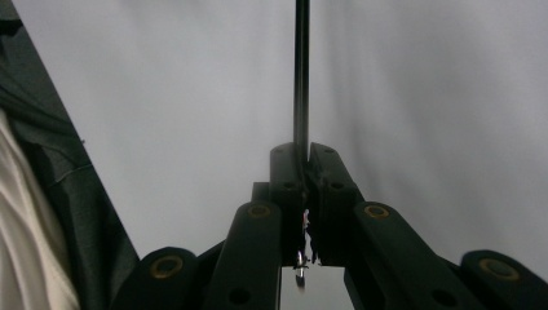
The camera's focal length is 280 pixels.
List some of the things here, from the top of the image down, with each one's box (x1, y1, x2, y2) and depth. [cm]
1. dark grey cloth: [0, 12, 138, 310], 25.1 cm
2. white cloth: [0, 110, 79, 310], 24.0 cm

